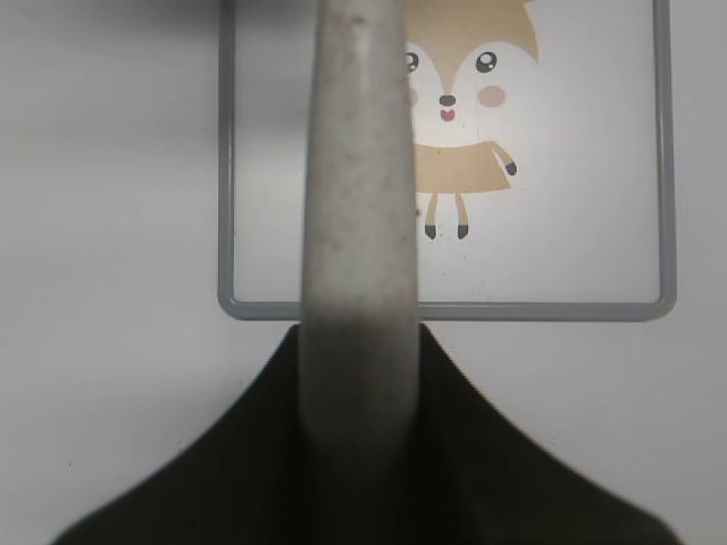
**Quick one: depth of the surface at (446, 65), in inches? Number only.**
11.0

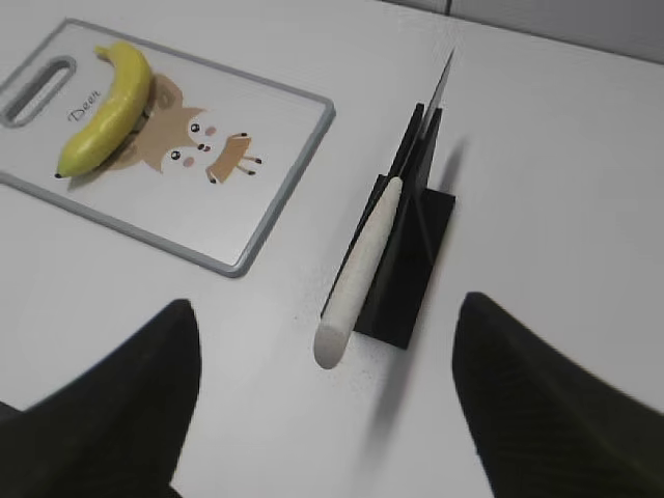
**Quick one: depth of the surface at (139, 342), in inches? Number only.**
3.7

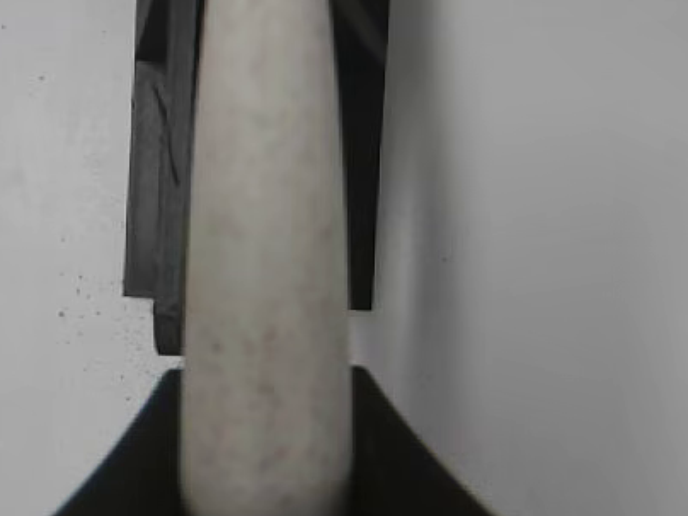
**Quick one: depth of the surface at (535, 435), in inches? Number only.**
10.7

